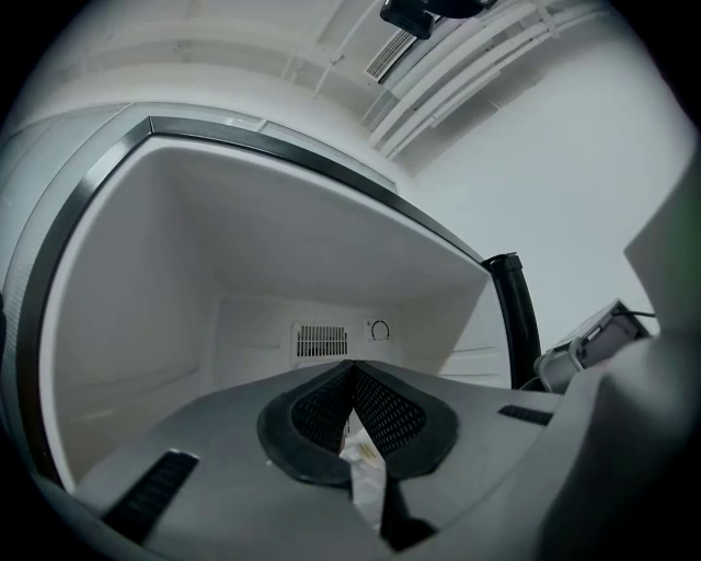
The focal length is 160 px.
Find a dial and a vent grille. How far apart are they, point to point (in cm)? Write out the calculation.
Dial: pixel (379, 330), depth ≈ 32.0 cm
Vent grille: pixel (323, 340), depth ≈ 25.7 cm
Offset in the image plane ≈ 10.1 cm
Depth offset = 32.0 − 25.7 = 6.3 cm
Total distance = √(offset in the image plane² + depth offset²) = √(10.1² + 6.3²) = 11.9 cm
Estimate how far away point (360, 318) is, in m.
0.308
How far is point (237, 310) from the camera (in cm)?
20.3
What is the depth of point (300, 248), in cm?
12.9
